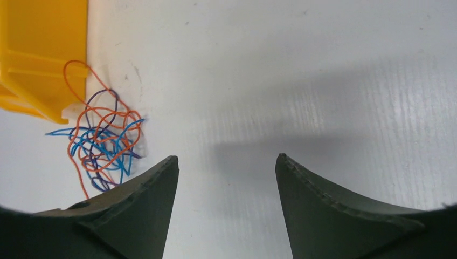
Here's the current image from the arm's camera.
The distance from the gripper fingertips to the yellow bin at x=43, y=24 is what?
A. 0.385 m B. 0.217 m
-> B. 0.217 m
